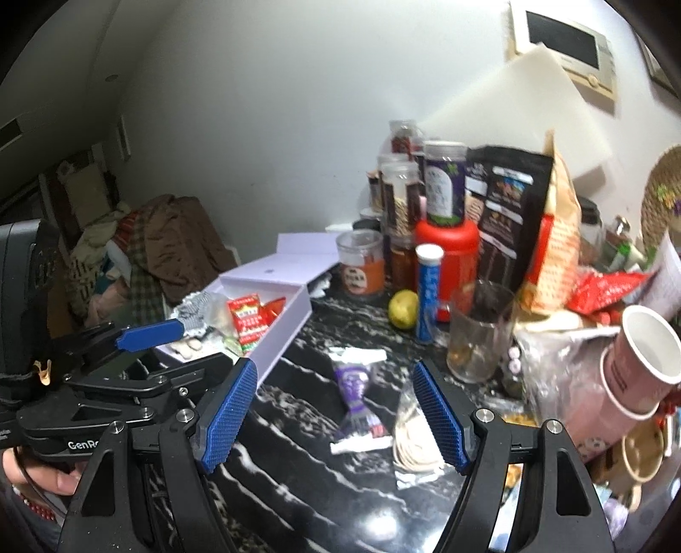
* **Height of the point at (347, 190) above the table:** 6.0 in.
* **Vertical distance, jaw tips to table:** 7.3 in.
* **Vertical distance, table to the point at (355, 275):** 2.3 in.
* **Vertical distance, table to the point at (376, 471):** 0.0 in.
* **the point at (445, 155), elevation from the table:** 10.1 in.
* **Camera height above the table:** 11.3 in.
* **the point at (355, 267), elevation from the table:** 2.9 in.
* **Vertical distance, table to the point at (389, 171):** 8.9 in.
